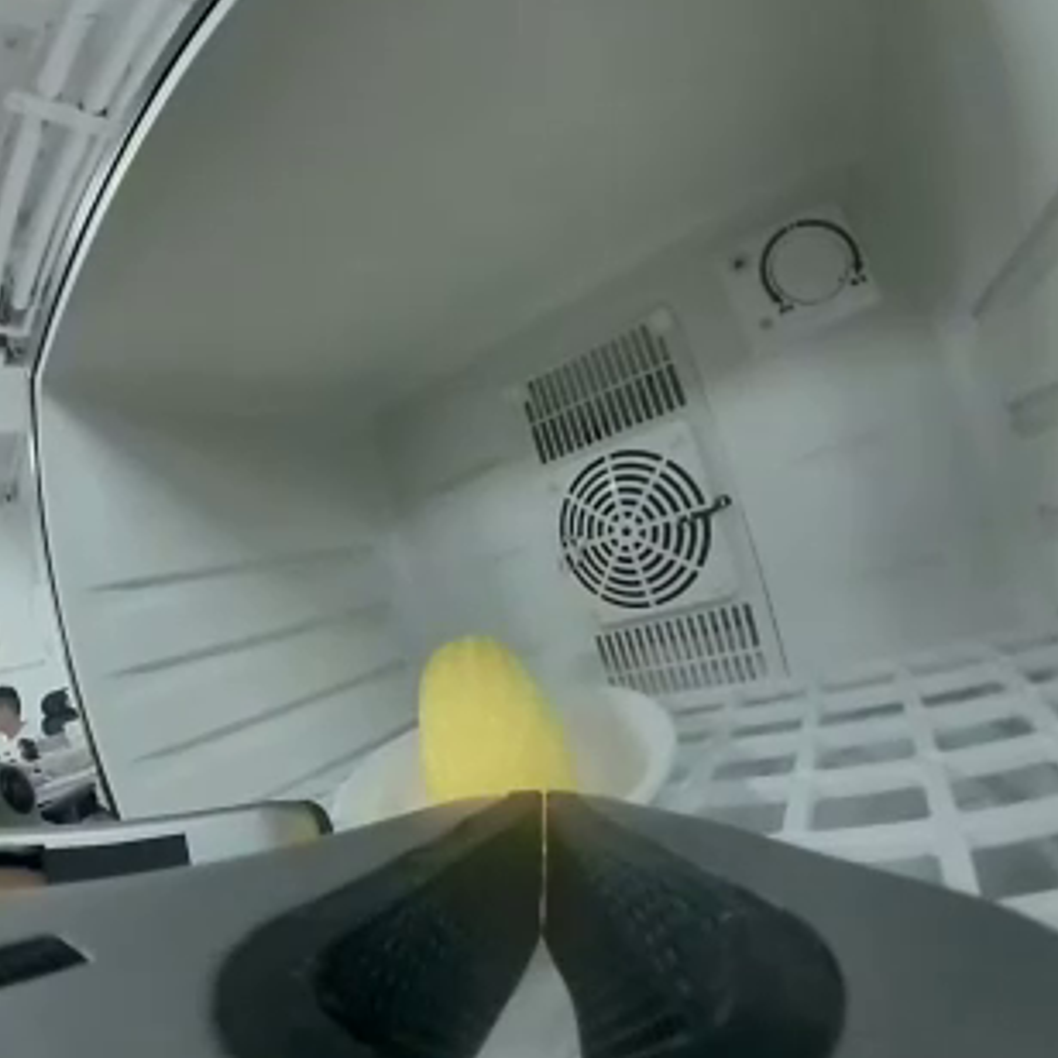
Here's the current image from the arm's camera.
Estimate the round fan grille's real width, not how big it looks in the image. Reply in plain English.
Answer:
The round fan grille is approximately 3 inches in width.
What depth does the camera see the round fan grille at? Reply in plain English.
Answer:
The round fan grille lies at roughly 10 inches from the camera.
